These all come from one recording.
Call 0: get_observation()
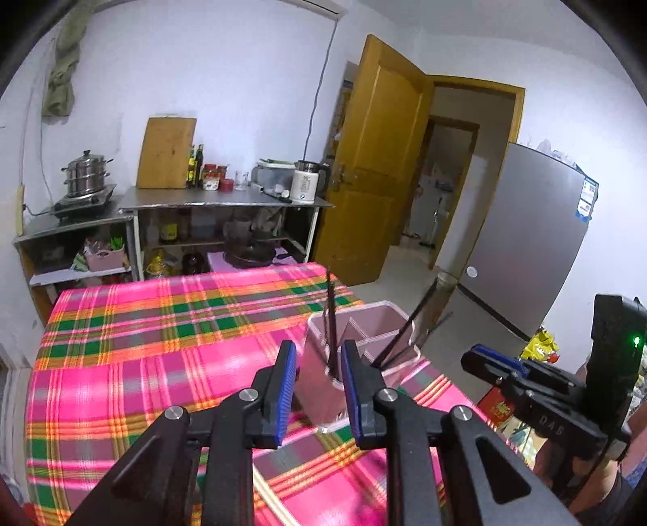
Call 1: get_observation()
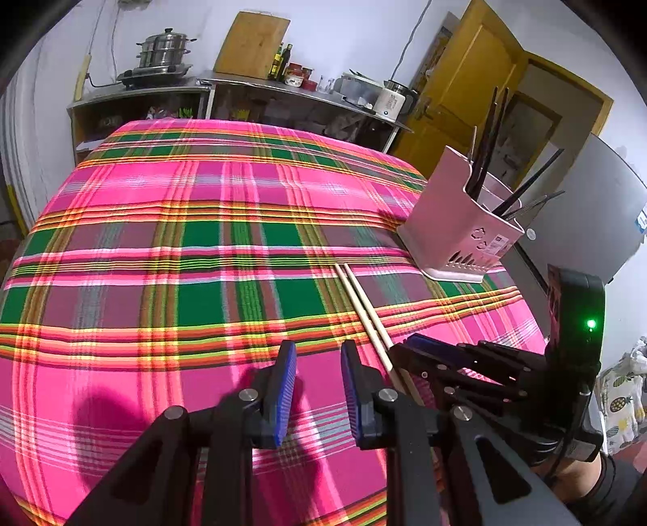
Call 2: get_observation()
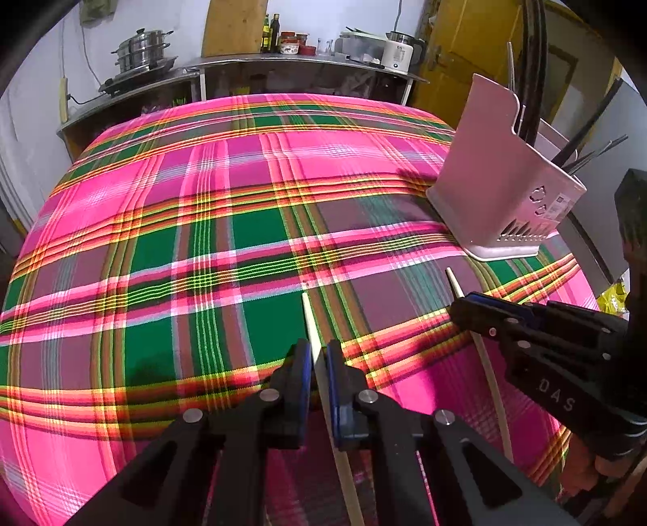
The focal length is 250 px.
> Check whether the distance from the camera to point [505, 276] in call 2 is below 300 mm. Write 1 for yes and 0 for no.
1
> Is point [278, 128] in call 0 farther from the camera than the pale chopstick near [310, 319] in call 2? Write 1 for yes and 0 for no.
1
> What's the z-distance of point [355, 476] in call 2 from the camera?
around 95 mm
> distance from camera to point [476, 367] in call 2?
around 132 mm
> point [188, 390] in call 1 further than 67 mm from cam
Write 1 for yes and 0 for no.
1
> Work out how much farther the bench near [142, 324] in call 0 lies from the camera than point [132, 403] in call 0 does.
around 133 mm
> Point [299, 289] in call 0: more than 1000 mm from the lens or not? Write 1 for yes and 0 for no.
0
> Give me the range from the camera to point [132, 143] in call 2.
around 237 mm
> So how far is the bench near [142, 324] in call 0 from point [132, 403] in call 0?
around 177 mm
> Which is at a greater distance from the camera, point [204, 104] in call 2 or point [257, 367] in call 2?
point [204, 104] in call 2
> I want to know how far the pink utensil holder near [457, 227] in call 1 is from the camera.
around 239 mm
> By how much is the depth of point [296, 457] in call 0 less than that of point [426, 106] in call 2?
863 mm
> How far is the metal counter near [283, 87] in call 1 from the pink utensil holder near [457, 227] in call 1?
around 1192 mm
